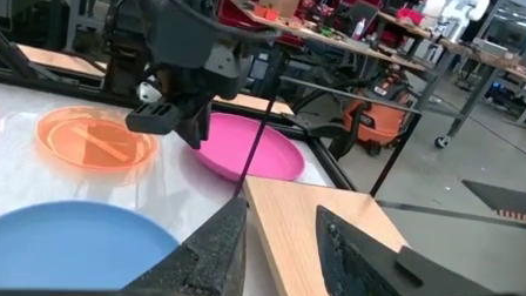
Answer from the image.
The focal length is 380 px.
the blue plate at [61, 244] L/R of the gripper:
left
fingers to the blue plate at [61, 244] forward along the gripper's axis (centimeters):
18.6
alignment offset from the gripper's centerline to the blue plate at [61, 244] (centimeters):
16.8 to the left, 14.3 down
